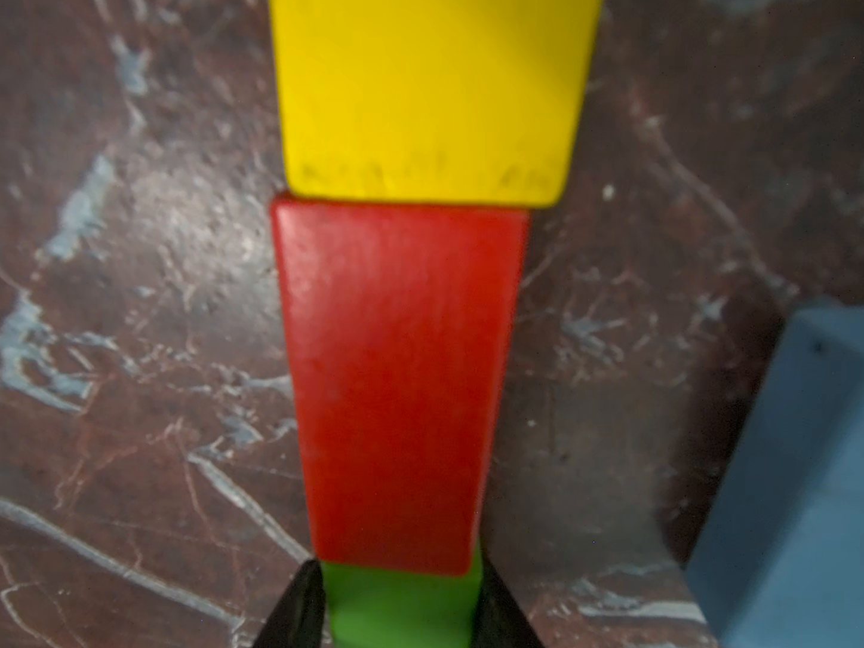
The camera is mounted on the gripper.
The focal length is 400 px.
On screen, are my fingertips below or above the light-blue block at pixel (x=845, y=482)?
The fingertips appear below the light-blue block at pixel (x=845, y=482) in the frame.
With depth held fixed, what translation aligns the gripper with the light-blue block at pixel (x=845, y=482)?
Shift 6.4 cm right and 4.7 cm up.
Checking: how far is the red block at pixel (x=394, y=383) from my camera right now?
The camera is 5.4 cm from the red block at pixel (x=394, y=383).
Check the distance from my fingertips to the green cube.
Looks like 1.2 cm.
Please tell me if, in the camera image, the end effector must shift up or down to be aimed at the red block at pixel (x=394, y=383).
Go up.
